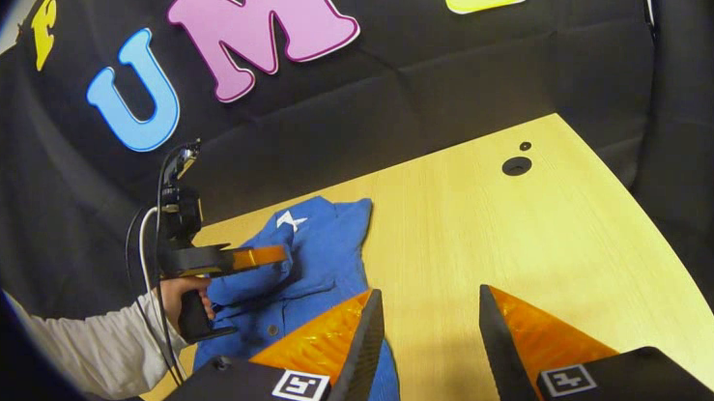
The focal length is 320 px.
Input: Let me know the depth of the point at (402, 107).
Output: Looks like 24 in.
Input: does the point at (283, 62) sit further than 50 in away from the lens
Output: no
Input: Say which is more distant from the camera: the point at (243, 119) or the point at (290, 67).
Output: The point at (243, 119) is further.
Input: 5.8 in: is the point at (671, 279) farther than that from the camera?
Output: yes
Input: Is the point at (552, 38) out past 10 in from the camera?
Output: yes
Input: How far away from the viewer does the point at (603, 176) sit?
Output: Roughly 15 in from the viewpoint.
